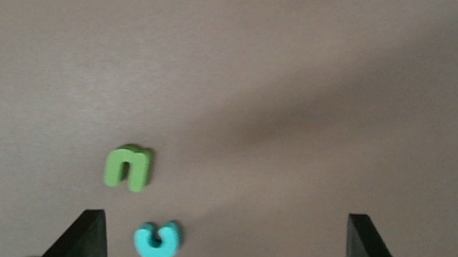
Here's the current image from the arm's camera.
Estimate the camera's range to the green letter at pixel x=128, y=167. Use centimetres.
Estimated at 24.4cm.
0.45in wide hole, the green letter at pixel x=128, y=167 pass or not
no
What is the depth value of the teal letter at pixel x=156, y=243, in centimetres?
Depth: 24.5cm.
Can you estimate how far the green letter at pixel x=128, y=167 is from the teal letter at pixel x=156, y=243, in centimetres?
Straight line: 4.9cm.
